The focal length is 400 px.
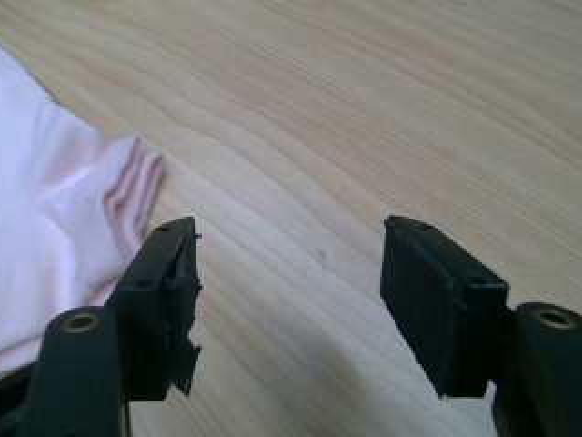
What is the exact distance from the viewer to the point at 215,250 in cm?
14.5

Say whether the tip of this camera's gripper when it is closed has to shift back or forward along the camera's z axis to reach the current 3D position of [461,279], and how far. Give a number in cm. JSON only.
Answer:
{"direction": "back", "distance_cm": 4.3}

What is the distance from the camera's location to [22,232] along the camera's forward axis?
144 millimetres

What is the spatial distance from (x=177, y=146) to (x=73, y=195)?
0.048 m

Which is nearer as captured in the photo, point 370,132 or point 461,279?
point 461,279

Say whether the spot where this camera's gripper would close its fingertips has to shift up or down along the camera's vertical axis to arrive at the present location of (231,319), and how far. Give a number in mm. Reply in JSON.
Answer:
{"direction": "down", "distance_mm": 25}

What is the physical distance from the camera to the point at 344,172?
170mm

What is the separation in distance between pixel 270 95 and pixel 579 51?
170 millimetres

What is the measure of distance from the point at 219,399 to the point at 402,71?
0.589 ft

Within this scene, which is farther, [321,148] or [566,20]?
[566,20]

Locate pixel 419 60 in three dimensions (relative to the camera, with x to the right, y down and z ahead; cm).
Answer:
(6.8, -8.4, 21.7)

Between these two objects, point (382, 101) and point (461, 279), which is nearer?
point (461, 279)

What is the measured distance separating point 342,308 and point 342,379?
23mm

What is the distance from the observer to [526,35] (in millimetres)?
235

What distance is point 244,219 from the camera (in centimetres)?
15.4

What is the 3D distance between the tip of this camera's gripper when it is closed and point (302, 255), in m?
0.034

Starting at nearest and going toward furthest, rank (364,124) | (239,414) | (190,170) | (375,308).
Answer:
(239,414)
(375,308)
(190,170)
(364,124)

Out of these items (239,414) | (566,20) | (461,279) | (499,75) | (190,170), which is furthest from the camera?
(566,20)

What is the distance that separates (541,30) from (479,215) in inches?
5.86

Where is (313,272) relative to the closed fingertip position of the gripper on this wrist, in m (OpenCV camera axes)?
(0.009, 0.011, 0.030)

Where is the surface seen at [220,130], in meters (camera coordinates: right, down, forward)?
(-0.033, -0.041, 0.181)

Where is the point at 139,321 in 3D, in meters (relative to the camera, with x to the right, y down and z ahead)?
(-0.026, 0.018, 0.066)

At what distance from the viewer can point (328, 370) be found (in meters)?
0.124

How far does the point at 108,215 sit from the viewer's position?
15.0 centimetres

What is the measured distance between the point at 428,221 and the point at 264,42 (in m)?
0.137

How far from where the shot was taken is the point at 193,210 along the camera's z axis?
0.506ft

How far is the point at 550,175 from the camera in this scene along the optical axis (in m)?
0.174
